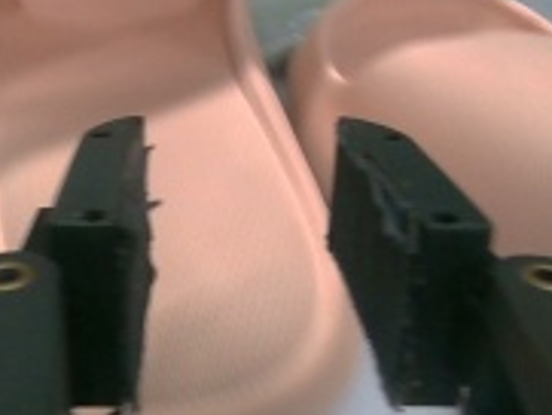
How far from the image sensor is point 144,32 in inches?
8.15

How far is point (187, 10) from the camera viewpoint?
0.21 metres

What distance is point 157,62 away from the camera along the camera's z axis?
0.20 m

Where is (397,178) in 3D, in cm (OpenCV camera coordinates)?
(1.6, -0.4, 9.4)

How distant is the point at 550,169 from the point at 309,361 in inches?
2.55

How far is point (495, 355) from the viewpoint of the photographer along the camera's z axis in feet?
0.25

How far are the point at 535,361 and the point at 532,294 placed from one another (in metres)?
0.01

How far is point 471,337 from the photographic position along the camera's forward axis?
0.278 feet

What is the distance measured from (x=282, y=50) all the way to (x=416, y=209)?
177 millimetres

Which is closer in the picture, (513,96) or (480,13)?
(513,96)

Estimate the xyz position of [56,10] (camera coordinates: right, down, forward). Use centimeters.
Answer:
(-6.9, -6.2, 19.9)

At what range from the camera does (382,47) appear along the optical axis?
0.746 feet

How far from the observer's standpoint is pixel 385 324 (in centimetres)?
9.1

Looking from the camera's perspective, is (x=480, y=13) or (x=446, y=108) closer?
(x=446, y=108)

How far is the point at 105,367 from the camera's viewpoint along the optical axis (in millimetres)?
82

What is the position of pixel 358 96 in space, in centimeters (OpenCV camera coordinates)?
(2.3, -3.2, 19.2)

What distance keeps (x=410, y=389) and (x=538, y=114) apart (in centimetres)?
9.0

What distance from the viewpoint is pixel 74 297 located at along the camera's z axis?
79 mm

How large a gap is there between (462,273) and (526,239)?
73mm
